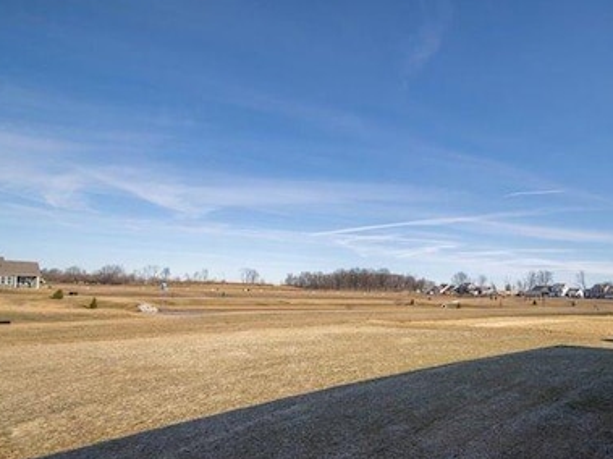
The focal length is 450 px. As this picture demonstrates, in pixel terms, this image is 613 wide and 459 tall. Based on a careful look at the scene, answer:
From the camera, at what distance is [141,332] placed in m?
16.6

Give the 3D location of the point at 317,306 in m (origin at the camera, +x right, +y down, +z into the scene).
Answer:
(1.26, 7.35, 42.18)

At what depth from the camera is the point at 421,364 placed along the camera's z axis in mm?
9117

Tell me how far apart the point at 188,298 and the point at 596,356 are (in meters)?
45.9

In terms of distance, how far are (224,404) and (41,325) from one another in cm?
1626

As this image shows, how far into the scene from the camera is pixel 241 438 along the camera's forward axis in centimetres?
477

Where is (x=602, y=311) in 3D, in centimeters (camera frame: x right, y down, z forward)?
(2816, 771, 3956)

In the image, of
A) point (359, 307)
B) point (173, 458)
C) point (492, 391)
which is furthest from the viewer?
point (359, 307)

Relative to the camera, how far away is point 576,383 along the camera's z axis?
6.89 m

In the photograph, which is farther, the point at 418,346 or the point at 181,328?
the point at 181,328

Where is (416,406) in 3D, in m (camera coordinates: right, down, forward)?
(1.51, 2.41, 5.80)

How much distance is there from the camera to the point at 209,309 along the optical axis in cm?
3405

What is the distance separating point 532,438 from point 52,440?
5.13 metres

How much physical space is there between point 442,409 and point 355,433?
1.51 meters

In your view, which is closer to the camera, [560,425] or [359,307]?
[560,425]

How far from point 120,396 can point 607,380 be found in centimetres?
797

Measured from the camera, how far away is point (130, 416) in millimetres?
5806

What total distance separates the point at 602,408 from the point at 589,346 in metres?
7.56

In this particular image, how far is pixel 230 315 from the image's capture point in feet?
85.4

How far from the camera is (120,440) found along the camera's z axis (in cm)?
490

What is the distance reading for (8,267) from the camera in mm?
59365

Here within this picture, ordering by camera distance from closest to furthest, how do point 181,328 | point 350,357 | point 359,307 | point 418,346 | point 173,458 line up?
point 173,458
point 350,357
point 418,346
point 181,328
point 359,307
